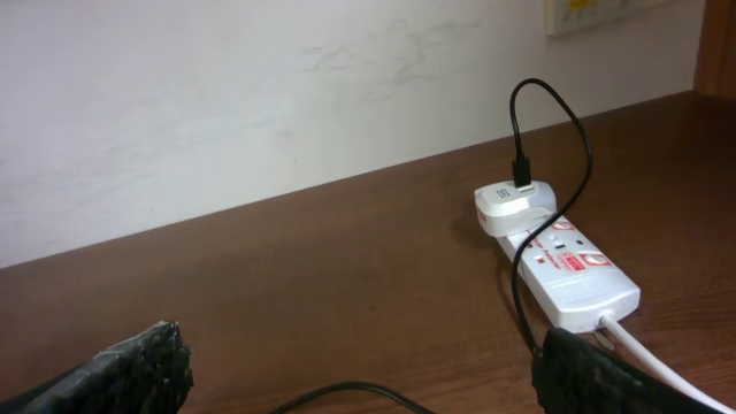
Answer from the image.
**Question:** left shift needed to align gripper with the white adapter at 514,208? Answer in JSON.
**Answer:** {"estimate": false}

